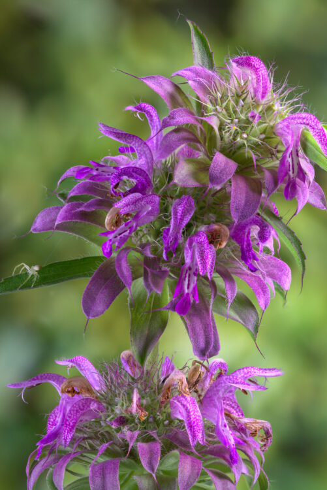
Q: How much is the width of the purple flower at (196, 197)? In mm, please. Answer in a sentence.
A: It's about 53 millimetres across.
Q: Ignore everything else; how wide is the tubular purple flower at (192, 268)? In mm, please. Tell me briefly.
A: Probably around 6 millimetres.
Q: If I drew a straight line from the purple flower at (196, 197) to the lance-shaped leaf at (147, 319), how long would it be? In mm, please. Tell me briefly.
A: ~29 millimetres
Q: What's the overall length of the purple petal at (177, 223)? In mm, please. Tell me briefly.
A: Estimated 14 millimetres.
